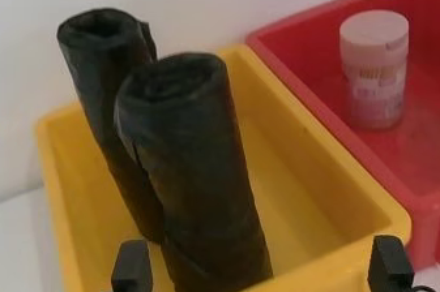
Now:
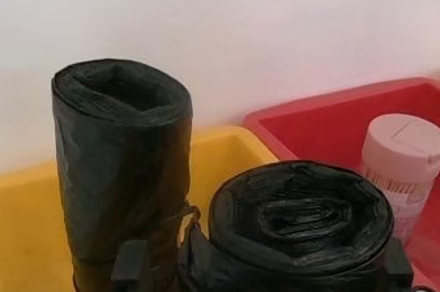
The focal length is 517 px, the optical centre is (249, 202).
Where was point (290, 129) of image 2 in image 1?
[284, 41]
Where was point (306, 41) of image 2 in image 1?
out of view
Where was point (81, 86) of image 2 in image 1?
[74, 31]
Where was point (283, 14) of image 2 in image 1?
out of view
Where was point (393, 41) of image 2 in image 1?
out of view
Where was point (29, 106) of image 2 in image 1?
hidden
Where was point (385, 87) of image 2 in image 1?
out of view
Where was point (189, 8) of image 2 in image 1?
out of view
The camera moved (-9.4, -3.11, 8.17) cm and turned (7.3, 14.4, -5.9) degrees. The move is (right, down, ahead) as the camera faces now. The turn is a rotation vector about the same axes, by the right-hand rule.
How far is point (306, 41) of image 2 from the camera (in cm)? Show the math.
In image 1: out of view, so can't triangulate
Estimated depth ≈ 36.3 cm
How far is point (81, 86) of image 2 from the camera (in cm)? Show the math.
In image 1: (74, 31)
Lens distortion: small
Without the rotation = (74, 31) rotated by (-7.3, -14.4, 5.9) degrees = (-60, 60)
Disparity in x = -60 - 81 = -141 px
Pixels from centre = -60 - 249 = -309 px
Depth = (focal length × move right - pixels from centre × move ahead) / disparity = (517 × (-9.4) - (-309) × 8.17) / (-141) = (-4859.8 - (-2524.53)) / (-141) = -2335.27 / (-141) = 16.6 cm
